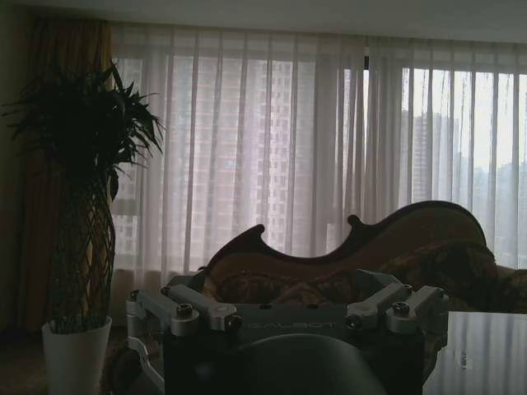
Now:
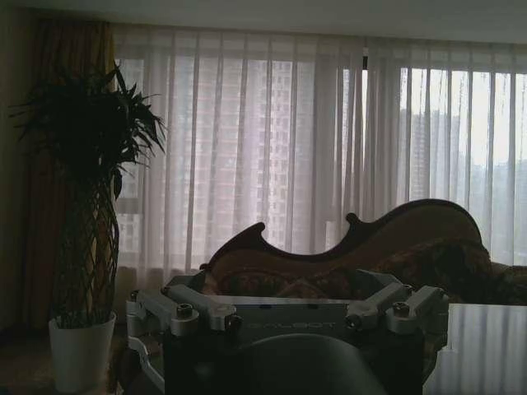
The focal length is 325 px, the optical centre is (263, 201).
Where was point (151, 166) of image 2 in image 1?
[149, 167]
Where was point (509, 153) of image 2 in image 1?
[512, 155]
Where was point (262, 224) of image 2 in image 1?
[261, 226]
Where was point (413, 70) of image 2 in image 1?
[415, 70]
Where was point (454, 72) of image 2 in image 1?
[456, 73]
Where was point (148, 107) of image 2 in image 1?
[146, 106]
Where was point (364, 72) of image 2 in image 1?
[365, 72]
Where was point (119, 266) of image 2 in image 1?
[116, 268]
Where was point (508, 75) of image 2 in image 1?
[511, 75]
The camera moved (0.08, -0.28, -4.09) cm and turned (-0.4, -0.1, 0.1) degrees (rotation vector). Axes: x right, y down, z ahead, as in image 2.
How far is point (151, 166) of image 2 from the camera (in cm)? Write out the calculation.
In image 1: (149, 167)
Lens distortion: small
Corrected for the turn = (149, 167) rotated by (0.4, 0.1, -0.1) degrees = (149, 165)
Disparity in x = 149 - 151 = -2 px, too small to triangulate
Depth by eye ~ 247.8 cm
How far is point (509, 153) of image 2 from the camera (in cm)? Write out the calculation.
In image 1: (512, 155)
Lens distortion: small
Corrected for the turn = (512, 155) rotated by (0.4, 0.1, -0.1) degrees = (513, 152)
Disparity in x = 513 - 509 = 4 px, too small to triangulate
Depth by eye ~ 254.1 cm
